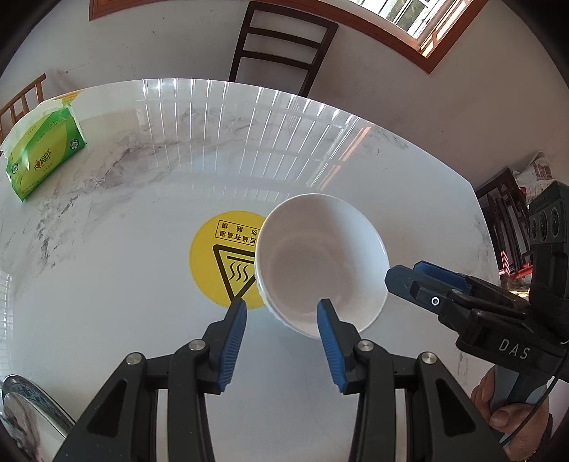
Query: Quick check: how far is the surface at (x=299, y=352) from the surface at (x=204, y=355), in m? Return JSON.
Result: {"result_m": 0.134}
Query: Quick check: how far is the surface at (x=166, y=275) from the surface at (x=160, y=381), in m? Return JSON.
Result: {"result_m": 0.129}
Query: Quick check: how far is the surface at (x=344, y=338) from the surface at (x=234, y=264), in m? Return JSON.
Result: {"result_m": 0.136}
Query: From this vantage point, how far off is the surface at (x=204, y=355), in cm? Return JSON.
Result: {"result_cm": 7.1}
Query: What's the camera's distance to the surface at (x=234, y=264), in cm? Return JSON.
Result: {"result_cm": 19.7}
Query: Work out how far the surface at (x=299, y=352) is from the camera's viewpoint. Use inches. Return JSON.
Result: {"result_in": 7.2}
